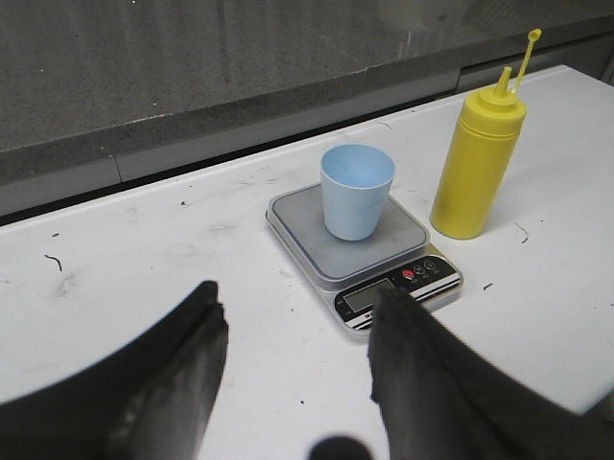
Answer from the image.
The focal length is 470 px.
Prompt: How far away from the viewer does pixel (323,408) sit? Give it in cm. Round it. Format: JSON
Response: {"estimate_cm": 40}

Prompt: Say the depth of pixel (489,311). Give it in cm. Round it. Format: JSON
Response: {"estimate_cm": 48}

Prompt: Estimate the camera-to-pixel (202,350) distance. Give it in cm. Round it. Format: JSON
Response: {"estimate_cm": 10}

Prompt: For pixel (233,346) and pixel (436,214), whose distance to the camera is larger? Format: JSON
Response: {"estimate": "pixel (436,214)"}

